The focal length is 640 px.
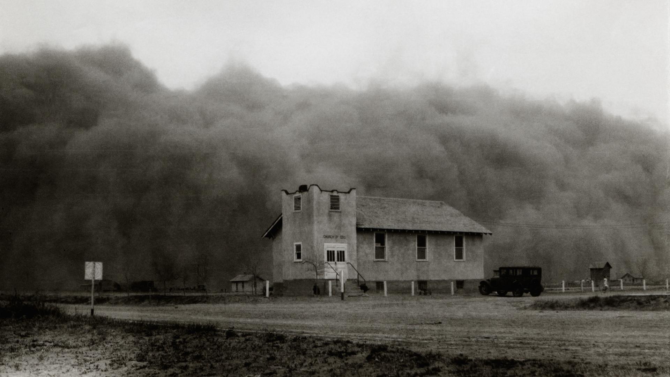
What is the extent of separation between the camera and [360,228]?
41.2m

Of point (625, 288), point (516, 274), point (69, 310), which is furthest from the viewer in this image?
point (625, 288)

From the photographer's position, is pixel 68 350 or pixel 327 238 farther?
pixel 327 238

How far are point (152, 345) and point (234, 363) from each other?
3.36m

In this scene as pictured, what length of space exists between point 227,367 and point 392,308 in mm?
14711

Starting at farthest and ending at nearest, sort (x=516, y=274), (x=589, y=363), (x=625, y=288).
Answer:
(x=625, y=288) → (x=516, y=274) → (x=589, y=363)

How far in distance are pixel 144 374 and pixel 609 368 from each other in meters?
7.14

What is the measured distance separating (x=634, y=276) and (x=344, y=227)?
144 feet

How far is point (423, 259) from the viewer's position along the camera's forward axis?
144ft

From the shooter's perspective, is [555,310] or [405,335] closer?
[405,335]

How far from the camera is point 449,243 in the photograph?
45312mm

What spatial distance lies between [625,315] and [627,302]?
4.02 metres

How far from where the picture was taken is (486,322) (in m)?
17.2

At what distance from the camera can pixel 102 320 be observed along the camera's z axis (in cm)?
1955

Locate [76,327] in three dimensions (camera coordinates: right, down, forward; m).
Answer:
(-7.17, 3.86, 17.69)

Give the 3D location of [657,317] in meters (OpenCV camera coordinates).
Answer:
(8.97, 3.58, 17.75)

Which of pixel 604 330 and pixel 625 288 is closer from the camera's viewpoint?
pixel 604 330

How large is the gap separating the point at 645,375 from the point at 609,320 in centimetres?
924

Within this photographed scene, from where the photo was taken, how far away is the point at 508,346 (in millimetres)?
11734

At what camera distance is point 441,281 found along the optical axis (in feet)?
146

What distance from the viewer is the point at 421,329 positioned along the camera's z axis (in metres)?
15.5

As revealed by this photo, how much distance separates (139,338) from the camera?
14.6 metres

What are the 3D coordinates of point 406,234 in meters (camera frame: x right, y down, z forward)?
(4.85, 3.09, 43.28)
